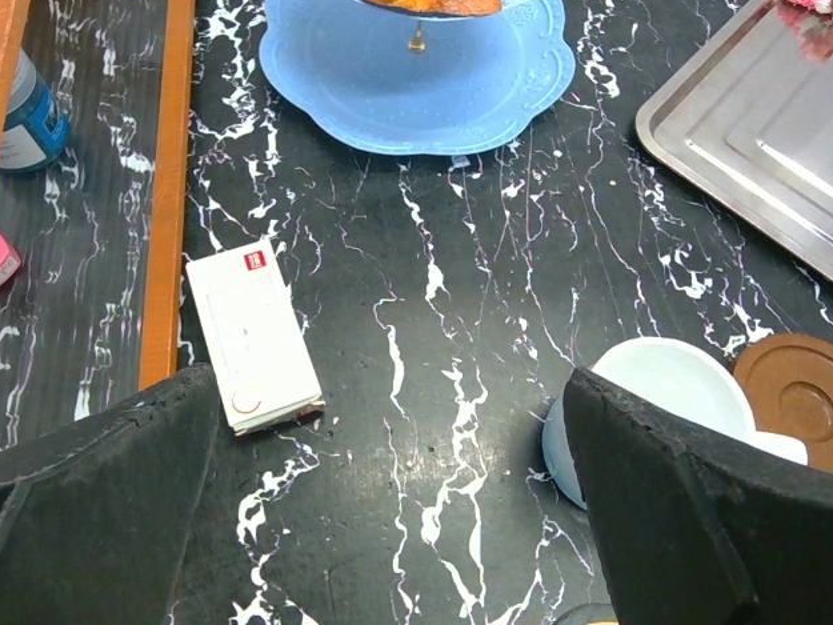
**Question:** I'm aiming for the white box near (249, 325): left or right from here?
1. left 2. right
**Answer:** 1. left

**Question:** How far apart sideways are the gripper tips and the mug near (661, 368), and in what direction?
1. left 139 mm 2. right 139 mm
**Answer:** 2. right 139 mm

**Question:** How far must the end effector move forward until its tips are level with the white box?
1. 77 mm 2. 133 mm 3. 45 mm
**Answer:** 2. 133 mm

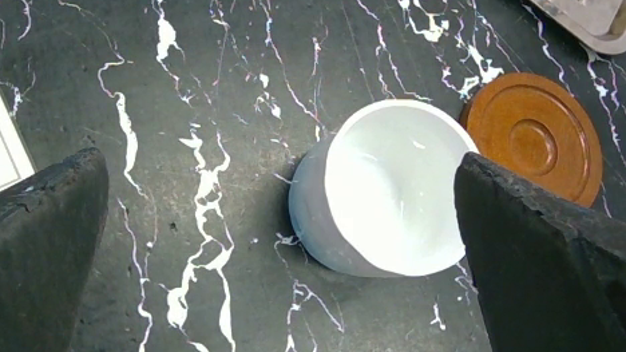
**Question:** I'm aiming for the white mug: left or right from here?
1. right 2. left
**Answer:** 1. right

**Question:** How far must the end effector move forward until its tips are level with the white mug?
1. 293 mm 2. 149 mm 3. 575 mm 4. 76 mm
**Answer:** 4. 76 mm

